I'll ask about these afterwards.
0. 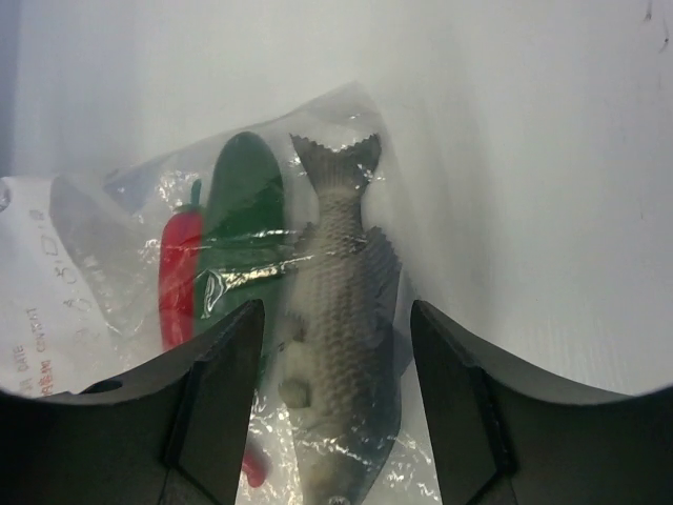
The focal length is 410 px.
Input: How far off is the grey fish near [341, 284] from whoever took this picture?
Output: Its depth is about 8.2 inches.
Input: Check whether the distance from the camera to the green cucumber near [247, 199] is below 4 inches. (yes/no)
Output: no
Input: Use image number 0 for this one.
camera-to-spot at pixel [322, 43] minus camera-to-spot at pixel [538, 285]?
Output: By about 1.9 inches.
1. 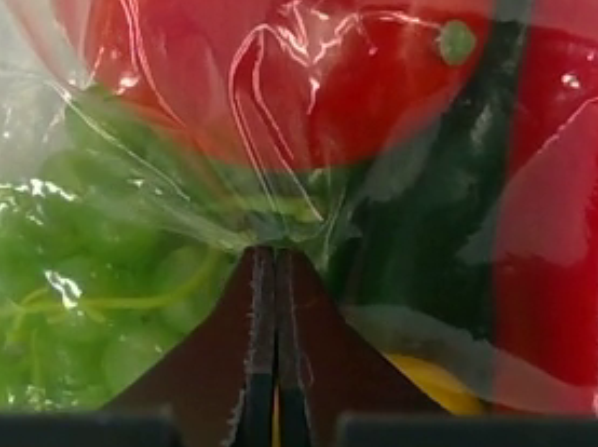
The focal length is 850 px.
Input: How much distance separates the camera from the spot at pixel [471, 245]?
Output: 5.8 inches, roughly.
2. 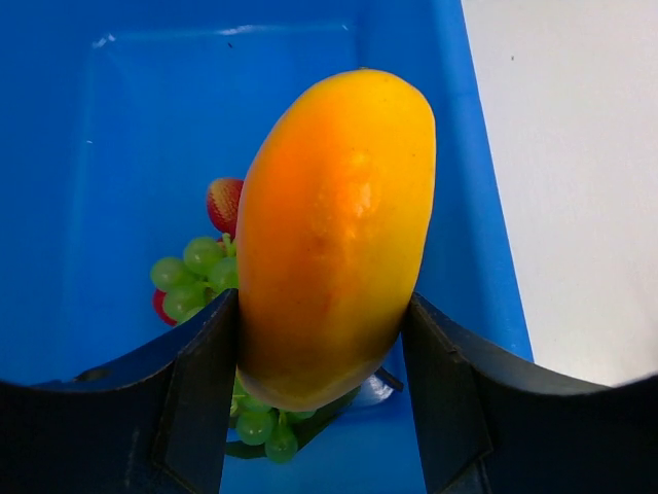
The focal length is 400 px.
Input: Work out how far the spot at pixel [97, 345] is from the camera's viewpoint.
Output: 11.2 inches or so.
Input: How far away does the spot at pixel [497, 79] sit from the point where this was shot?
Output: 13.8 inches, roughly.
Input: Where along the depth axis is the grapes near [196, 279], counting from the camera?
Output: Approximately 7.9 inches.
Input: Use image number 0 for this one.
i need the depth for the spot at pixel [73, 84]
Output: Its depth is about 12.0 inches.
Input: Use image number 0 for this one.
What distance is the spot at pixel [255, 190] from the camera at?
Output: Roughly 9.0 inches from the viewpoint.
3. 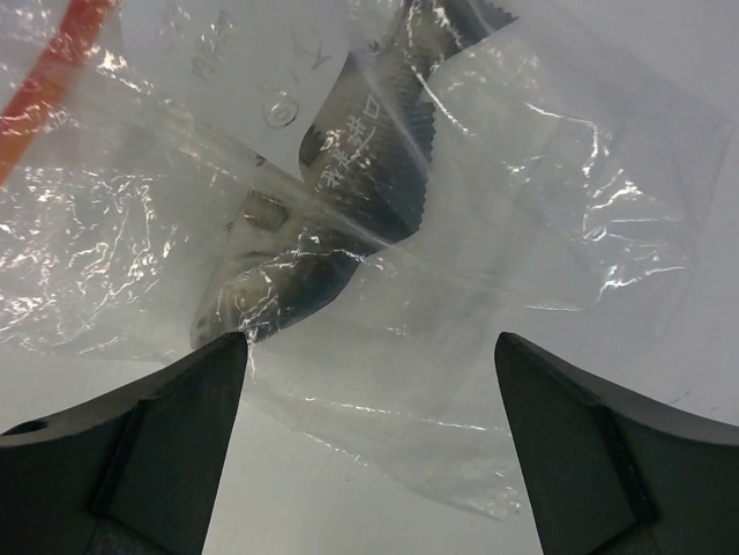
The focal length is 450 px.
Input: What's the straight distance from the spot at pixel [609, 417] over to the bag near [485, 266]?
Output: Approximately 7.0 inches.
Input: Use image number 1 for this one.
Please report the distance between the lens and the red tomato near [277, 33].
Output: 5.4 inches.
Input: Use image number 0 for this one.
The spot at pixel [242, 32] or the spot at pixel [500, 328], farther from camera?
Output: I think the spot at pixel [242, 32].
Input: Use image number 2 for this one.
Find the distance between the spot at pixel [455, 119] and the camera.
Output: 7.9 inches, roughly.
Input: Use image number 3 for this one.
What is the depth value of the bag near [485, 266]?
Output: 10.0 inches from the camera.
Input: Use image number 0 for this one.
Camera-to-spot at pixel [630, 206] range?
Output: Its depth is about 8.2 inches.
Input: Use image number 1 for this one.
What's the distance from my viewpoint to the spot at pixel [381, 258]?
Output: Roughly 6.0 inches from the viewpoint.
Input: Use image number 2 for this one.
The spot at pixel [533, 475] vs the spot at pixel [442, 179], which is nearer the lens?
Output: The spot at pixel [533, 475], I think.
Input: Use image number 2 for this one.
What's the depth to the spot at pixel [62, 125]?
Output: That's 12.1 inches.
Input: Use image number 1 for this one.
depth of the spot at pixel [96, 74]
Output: Around 6.1 inches.
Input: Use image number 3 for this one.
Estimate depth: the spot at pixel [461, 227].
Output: Close to 9.6 inches.
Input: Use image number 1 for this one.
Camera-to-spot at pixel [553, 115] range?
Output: I'd estimate 5.5 inches.
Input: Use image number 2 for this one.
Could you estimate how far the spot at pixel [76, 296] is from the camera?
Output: I'd estimate 11.6 inches.
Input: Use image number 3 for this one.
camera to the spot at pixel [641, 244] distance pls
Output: Depth: 10.7 inches.
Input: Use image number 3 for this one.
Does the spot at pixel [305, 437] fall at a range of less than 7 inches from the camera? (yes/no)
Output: no
